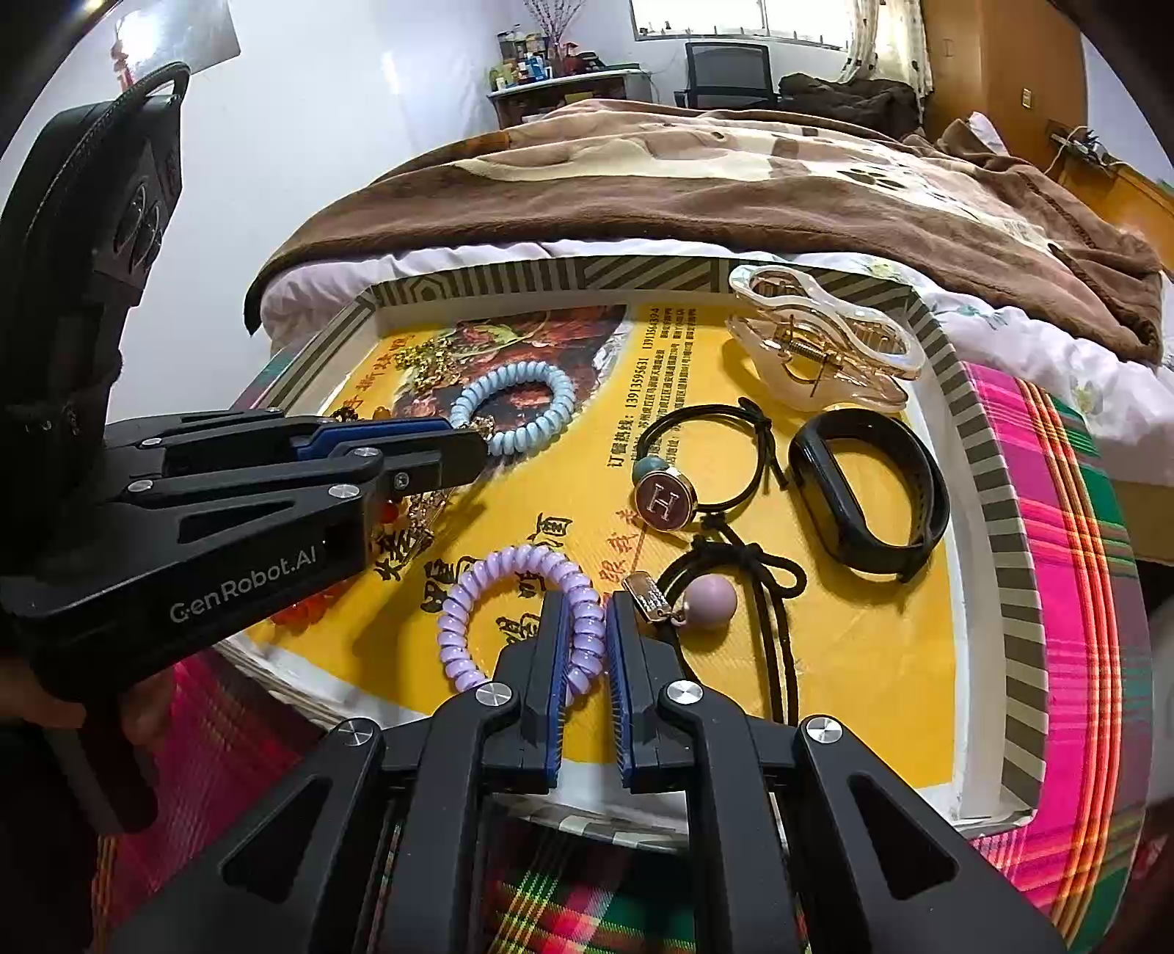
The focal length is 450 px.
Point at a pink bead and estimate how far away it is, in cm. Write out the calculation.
Pixel: (709, 602)
Edge pixels: (709, 574), (709, 630)
Span in pixels = 630 - 574 = 56 px
Real span ≈ 1.5 cm
Distance from the camera = focal length * real span / span in pixels = 450 * 1.5 / 56 = 12.1 cm
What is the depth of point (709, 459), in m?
0.160
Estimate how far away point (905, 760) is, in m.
0.086
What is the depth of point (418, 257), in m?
0.467
